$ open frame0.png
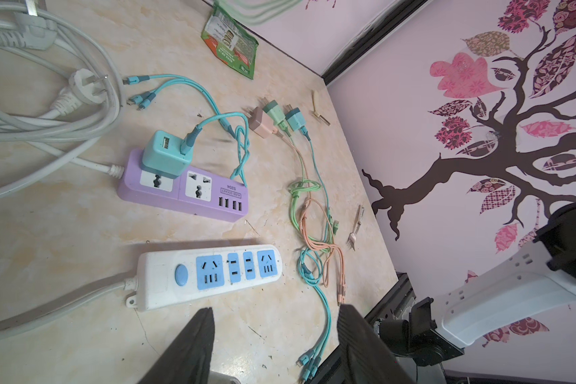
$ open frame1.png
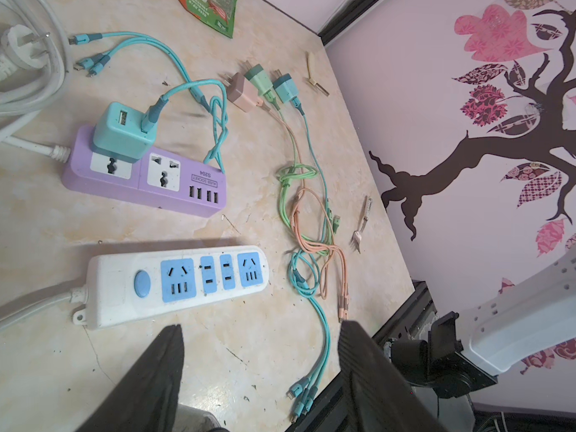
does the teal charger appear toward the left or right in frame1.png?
left

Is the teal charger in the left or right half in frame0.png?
left

